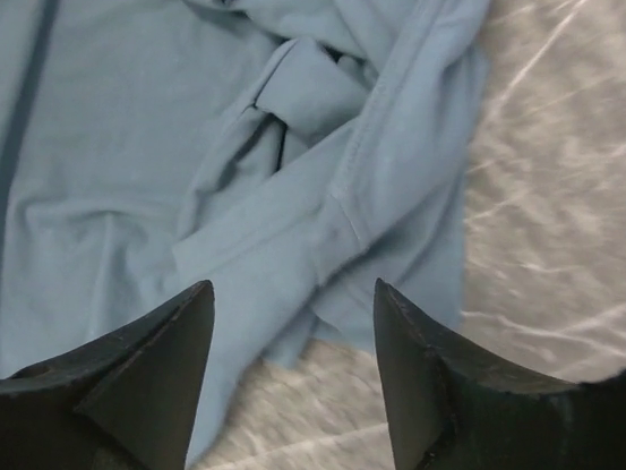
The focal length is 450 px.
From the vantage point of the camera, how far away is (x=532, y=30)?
231 mm

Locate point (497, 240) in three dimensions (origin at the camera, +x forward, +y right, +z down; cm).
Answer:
(24.3, 10.0, 0.3)

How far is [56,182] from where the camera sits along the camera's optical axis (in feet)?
0.932

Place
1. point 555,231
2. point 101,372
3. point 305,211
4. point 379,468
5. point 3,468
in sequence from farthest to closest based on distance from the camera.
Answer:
1. point 379,468
2. point 555,231
3. point 305,211
4. point 101,372
5. point 3,468

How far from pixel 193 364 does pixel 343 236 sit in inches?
3.60

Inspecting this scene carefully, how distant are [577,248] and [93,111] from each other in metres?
0.294

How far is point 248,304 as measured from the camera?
0.219 meters

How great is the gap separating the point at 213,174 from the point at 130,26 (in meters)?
0.111

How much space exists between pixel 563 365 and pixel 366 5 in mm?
212

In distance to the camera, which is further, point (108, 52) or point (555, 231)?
point (108, 52)

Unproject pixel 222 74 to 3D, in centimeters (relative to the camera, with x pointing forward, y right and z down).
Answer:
(26.0, -5.3, -9.4)

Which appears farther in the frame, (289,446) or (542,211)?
(289,446)

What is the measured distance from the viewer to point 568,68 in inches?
9.03

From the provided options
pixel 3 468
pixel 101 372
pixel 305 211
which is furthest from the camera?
pixel 305 211

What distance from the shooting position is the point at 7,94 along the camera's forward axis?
0.284 meters

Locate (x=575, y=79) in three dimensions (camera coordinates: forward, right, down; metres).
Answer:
(0.229, 0.136, -0.080)

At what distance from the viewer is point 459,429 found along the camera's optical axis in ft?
0.214

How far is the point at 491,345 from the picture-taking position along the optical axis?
248 mm

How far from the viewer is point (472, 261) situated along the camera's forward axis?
0.806 feet

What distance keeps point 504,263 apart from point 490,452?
0.203m

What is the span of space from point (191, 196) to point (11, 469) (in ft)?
0.689

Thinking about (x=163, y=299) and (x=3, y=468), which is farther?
(x=163, y=299)

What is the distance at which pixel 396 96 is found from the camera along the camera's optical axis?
0.179m
